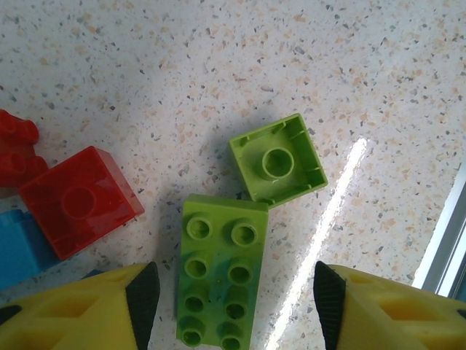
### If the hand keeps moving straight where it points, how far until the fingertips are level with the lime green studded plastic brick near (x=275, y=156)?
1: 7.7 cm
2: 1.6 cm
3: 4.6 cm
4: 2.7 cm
3

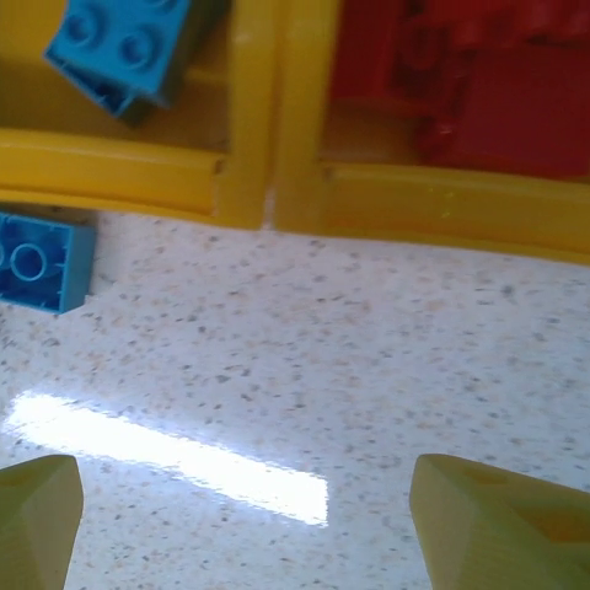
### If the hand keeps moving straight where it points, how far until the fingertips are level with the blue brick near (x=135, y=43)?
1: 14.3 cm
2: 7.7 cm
2

